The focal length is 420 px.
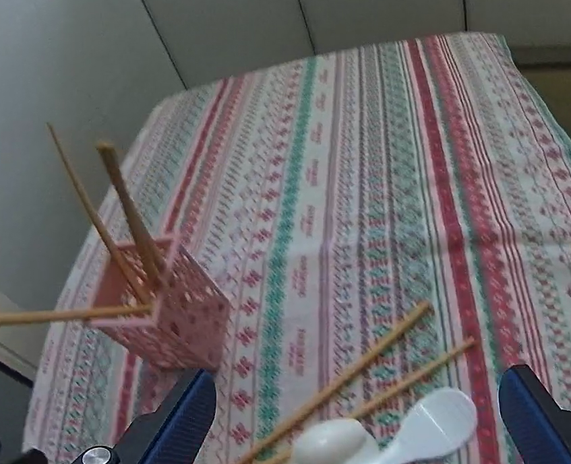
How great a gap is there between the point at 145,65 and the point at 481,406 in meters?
1.068

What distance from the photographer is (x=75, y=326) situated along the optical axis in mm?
435

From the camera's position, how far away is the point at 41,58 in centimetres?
66.1

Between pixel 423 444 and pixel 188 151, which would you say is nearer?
pixel 423 444

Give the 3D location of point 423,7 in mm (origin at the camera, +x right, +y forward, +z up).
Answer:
(322, 898, 575)

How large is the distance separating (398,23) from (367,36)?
89 mm

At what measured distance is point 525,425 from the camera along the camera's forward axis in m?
0.078

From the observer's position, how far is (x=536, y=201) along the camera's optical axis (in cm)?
33.7

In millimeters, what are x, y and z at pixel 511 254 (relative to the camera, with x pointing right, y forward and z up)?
(188, 311, -18)

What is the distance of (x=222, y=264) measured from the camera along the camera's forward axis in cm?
41.4

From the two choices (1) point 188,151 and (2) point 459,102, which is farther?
(1) point 188,151

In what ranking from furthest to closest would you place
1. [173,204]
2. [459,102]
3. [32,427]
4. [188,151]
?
[188,151] → [173,204] → [459,102] → [32,427]

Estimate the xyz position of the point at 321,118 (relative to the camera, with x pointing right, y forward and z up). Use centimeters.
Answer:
(4.4, 52.7, 14.9)

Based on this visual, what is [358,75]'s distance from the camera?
56.7 centimetres

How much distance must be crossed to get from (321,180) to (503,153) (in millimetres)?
201

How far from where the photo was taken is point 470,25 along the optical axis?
2.983ft

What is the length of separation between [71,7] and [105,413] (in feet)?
2.668

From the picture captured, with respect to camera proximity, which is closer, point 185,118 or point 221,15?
point 185,118

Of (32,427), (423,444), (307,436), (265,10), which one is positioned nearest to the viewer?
(423,444)

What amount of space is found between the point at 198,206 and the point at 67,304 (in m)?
0.207

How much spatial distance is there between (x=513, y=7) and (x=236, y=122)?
803 millimetres

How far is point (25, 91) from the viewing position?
0.629 m

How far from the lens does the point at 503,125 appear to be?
41.4 cm
